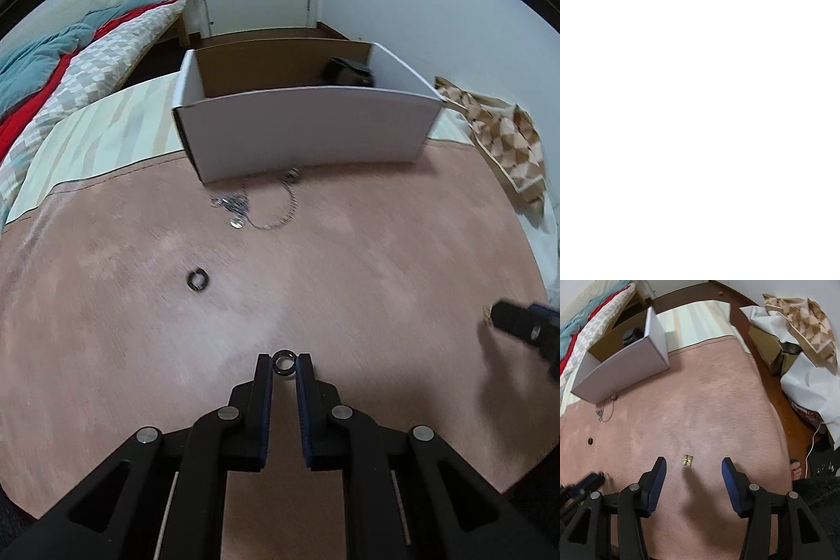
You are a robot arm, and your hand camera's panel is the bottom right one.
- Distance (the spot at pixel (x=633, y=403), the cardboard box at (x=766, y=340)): 614 mm
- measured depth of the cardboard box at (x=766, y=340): 501 mm
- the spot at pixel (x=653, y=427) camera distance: 172 mm
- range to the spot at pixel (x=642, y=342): 139 mm
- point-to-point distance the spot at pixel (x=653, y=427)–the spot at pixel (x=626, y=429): 49 mm
